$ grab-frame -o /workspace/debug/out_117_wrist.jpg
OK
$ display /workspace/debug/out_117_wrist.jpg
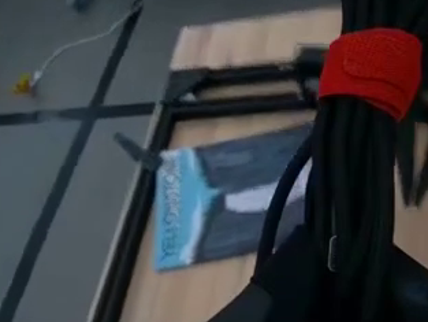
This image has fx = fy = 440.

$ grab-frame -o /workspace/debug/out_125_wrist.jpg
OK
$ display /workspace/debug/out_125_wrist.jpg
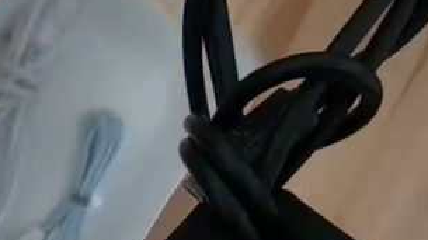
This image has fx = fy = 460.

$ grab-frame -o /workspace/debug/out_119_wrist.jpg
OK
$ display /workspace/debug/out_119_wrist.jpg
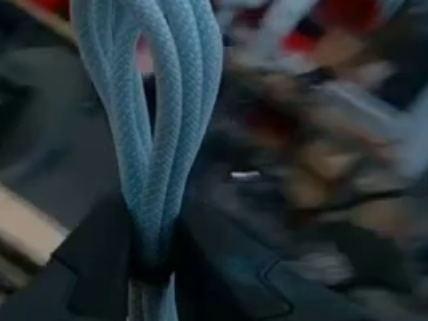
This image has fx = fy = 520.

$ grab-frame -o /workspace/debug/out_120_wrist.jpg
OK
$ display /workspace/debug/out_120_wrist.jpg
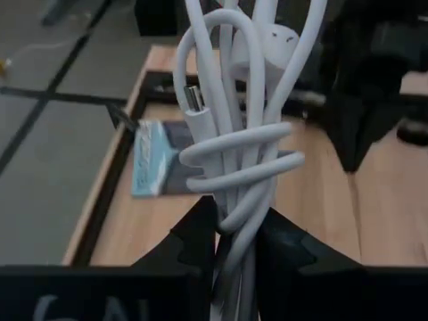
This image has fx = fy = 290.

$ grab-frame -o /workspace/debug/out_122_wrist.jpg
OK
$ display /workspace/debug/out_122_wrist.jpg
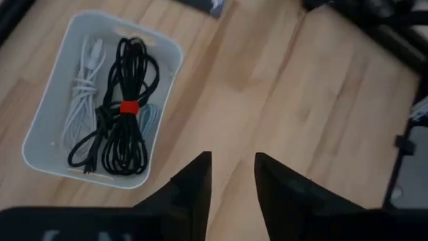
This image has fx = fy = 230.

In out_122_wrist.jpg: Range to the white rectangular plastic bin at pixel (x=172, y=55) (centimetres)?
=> roughly 33.4 cm
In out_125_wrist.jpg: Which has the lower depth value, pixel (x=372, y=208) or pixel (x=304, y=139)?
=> pixel (x=304, y=139)
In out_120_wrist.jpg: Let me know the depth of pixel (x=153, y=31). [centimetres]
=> roughly 223.1 cm
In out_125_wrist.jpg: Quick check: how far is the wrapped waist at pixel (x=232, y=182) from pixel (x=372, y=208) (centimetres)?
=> roughly 33.7 cm
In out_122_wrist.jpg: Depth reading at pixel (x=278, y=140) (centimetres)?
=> roughly 42.3 cm
